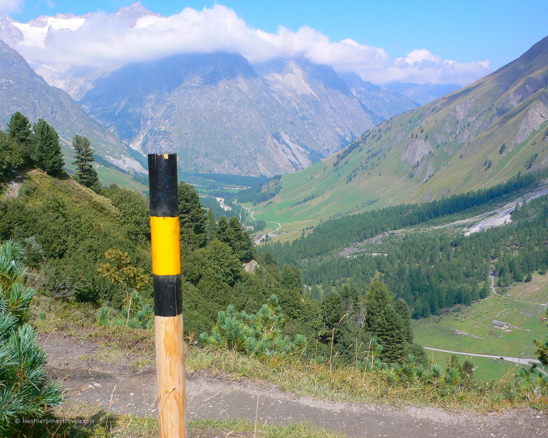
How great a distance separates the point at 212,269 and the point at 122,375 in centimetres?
2873

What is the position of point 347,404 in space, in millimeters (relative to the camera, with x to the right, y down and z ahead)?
(1616, 4087, 7438)

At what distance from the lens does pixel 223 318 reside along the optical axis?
11.2 metres

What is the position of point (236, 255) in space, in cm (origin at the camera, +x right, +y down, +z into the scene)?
(-463, 450, 4191)

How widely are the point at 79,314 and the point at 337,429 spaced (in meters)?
10.1

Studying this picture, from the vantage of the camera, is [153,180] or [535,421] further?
[535,421]

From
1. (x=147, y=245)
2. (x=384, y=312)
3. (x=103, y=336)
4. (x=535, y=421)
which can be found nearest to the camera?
(x=535, y=421)

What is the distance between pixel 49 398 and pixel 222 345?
7103 mm

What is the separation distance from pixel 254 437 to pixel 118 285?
22.0 metres

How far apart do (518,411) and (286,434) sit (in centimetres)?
516

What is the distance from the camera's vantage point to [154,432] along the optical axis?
5270 mm

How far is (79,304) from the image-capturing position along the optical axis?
1869 cm

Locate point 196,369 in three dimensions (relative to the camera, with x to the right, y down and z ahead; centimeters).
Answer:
(-194, 380, 852)

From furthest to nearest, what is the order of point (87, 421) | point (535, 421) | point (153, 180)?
point (535, 421), point (87, 421), point (153, 180)

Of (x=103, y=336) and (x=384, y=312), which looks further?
(x=384, y=312)

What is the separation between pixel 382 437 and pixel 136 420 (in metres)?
4.53

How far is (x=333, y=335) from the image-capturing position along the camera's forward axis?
8.80 m

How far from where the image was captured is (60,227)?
25.5 metres

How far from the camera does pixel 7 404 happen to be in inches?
111

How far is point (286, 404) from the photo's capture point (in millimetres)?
7379

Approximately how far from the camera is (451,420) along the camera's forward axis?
7.06m

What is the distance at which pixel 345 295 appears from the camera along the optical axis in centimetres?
5556

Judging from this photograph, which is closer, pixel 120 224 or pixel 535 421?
pixel 535 421
